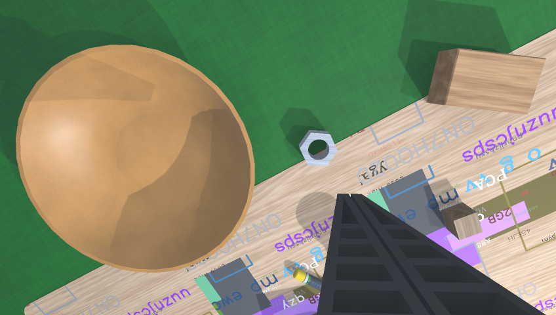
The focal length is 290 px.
the nut @ column 322, row 157 camera depth: 23 centimetres
measured depth of the spot at pixel column 423, row 48: 22 centimetres
deeper of the block @ column 485, row 80 and the bowl @ column 135, row 158: the bowl
camera range to the spot at pixel column 405, row 99: 23 centimetres
the spot at pixel column 299, row 80 camera range: 22 centimetres
